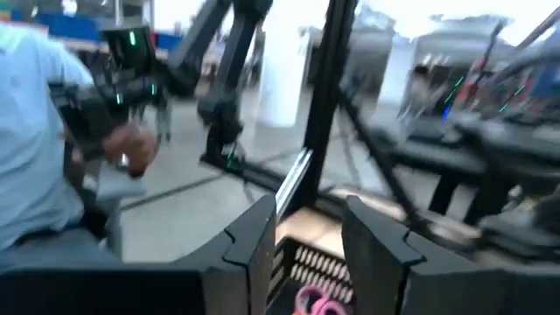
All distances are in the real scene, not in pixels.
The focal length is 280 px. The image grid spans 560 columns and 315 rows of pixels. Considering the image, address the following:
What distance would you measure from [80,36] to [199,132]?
1705mm

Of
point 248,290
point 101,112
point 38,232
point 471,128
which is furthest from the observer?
point 471,128

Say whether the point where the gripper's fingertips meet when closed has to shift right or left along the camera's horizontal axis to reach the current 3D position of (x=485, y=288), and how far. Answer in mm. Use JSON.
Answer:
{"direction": "right", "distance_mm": 18}

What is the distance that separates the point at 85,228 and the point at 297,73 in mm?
3682

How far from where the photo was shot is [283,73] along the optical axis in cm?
399.3

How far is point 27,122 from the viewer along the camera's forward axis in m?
0.569

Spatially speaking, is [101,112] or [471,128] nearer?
[101,112]

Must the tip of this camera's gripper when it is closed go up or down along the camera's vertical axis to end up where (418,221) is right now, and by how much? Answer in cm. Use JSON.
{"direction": "down", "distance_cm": 7.6}

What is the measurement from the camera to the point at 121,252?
31.90 inches

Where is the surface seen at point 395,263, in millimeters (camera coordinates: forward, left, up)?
(64, -26, -23)

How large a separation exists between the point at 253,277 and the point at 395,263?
0.032 meters

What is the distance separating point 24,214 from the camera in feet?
1.828

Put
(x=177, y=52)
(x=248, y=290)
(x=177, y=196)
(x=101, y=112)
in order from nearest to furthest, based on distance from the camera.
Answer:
(x=248, y=290), (x=101, y=112), (x=177, y=52), (x=177, y=196)

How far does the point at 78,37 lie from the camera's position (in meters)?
2.342

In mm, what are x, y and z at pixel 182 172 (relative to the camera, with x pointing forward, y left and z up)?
(2559, 877, -123)

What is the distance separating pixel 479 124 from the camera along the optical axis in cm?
88.1

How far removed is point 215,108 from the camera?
0.603 metres

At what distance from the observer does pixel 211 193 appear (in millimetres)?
2271

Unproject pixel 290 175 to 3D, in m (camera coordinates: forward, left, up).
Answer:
(0.487, -0.017, -0.028)

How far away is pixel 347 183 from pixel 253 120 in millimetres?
4174

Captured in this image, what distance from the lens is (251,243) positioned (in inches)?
2.68

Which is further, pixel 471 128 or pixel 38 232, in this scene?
pixel 471 128

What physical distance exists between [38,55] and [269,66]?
142.20 inches

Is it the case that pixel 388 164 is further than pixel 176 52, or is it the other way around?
pixel 176 52

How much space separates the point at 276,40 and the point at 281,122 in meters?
1.191

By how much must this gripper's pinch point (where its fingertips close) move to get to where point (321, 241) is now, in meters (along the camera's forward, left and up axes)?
(0.330, -0.053, -0.108)

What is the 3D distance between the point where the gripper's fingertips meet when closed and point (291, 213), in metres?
0.403
